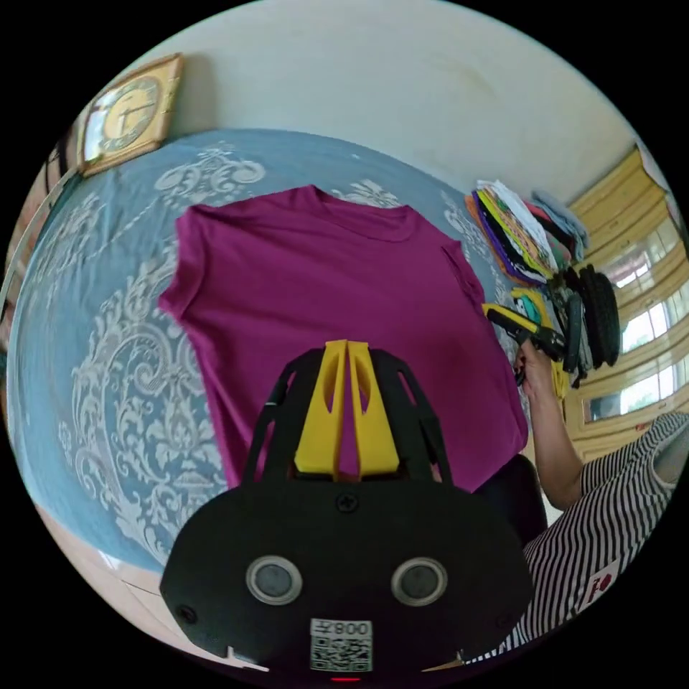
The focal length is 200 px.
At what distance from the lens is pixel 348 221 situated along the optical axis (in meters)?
0.56

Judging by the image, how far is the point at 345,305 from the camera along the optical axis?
473mm

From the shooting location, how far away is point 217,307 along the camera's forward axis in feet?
1.17

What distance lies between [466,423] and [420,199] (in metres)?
1.04

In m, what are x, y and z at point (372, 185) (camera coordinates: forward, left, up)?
(0.708, -0.110, 0.726)

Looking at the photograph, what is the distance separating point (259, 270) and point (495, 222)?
135.4 cm

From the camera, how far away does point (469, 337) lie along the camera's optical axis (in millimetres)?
612

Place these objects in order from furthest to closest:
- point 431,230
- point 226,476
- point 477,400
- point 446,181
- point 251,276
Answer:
1. point 446,181
2. point 431,230
3. point 477,400
4. point 251,276
5. point 226,476

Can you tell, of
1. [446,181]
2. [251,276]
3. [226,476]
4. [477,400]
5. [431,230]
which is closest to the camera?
[226,476]

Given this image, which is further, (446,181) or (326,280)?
(446,181)

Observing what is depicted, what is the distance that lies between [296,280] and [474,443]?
25.97 inches

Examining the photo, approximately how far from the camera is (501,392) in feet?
1.96

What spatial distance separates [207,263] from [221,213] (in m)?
0.16

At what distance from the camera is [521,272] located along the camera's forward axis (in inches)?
34.82

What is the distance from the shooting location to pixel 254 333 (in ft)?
1.22

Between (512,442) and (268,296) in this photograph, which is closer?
(268,296)

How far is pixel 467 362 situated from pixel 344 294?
435mm

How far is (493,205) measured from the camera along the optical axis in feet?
2.80

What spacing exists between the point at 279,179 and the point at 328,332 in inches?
23.86

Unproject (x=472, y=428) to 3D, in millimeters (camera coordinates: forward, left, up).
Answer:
(508, -372, -231)

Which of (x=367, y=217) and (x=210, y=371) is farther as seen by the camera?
(x=367, y=217)

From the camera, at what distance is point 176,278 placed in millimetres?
328

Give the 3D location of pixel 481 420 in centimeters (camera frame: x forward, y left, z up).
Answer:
(52.9, -42.1, -21.9)
